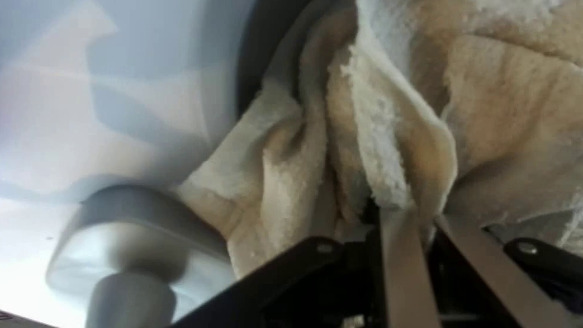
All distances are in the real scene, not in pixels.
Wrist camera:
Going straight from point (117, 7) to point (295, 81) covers 0.050 m.
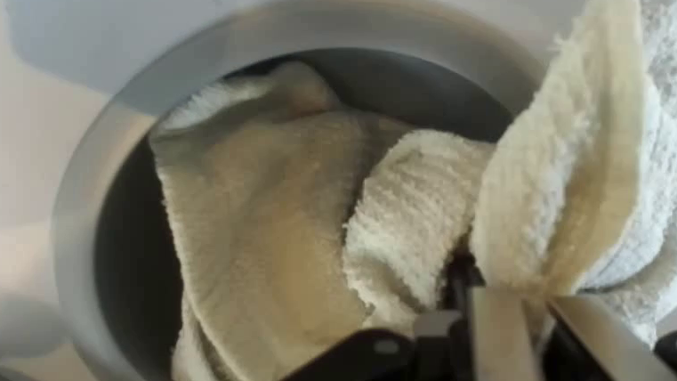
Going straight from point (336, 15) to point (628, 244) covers 0.088 m.
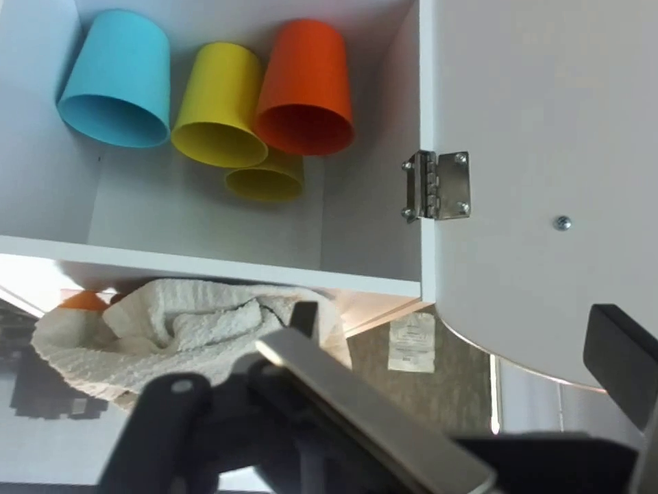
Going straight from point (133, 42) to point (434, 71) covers 0.224 m.
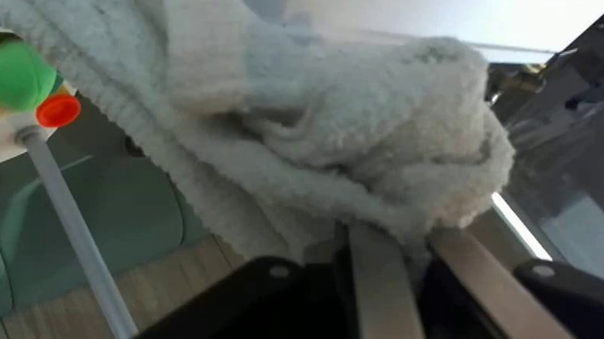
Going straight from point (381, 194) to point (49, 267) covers 2.435 m.
